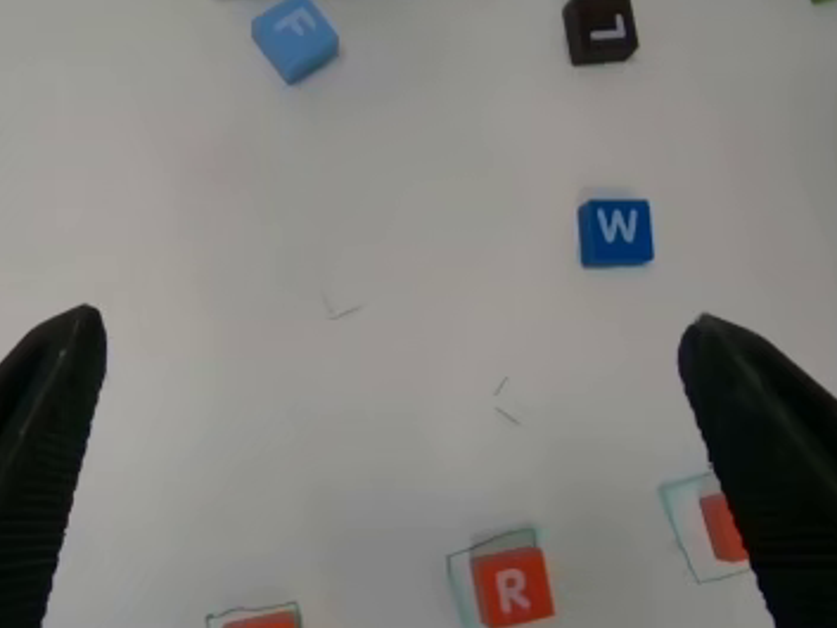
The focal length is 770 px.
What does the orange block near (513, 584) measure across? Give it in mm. Around 31mm.
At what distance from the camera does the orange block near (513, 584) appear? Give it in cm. Around 33.0cm.
